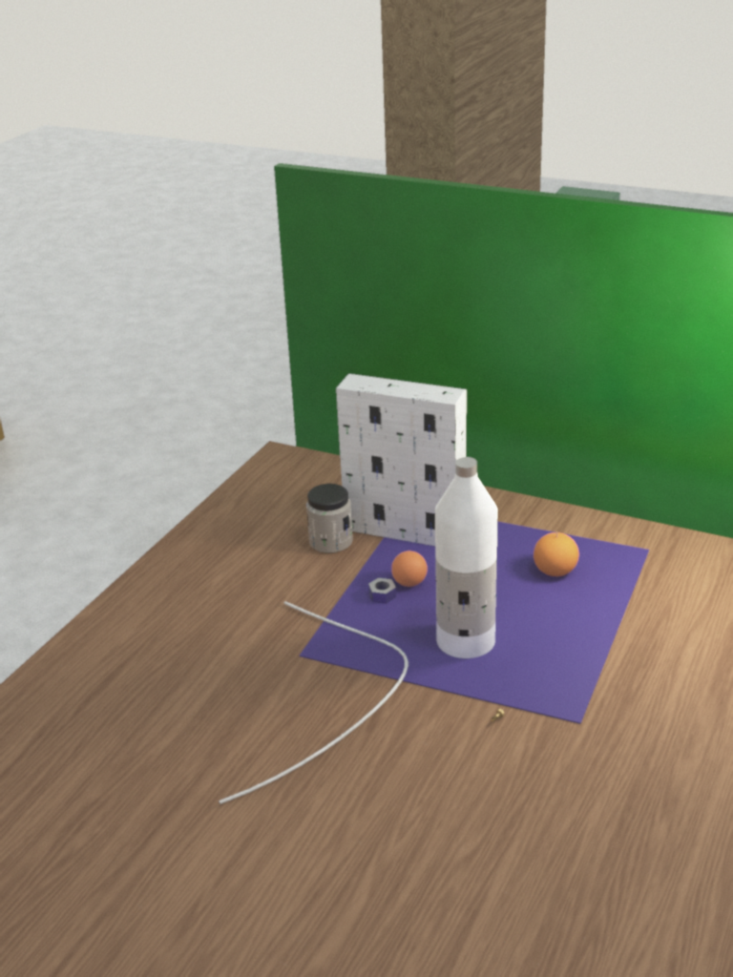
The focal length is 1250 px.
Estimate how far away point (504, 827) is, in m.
1.57
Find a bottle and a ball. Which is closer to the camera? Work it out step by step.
Bottle: pixel (466, 565), depth ≈ 176.9 cm
Ball: pixel (408, 569), depth ≈ 198.1 cm
Comparison: 176.9 < 198.1
Closer to the camera: bottle
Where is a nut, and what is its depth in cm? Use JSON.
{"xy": [382, 591], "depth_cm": 197.4}
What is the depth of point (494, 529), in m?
1.77
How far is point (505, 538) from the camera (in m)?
2.12
